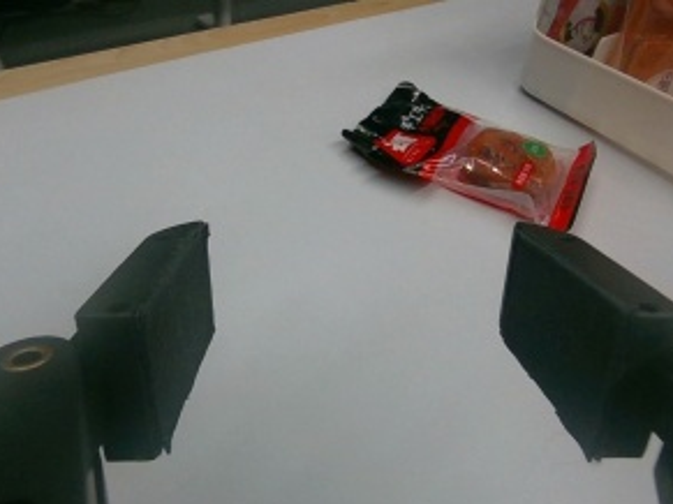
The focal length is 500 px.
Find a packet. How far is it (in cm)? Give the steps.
Location: (472, 158)
Edges: (367, 118), (584, 189)
Apparent span = √((584 - 367)² + (189 - 118)²) = 228 px
True span ≈ 15.0 cm
Depth = focal length · true span / apparent span = 500 · 15.0 / 228 = 32.9 cm
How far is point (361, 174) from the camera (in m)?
0.32
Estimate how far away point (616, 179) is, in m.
0.35
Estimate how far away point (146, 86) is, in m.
0.36
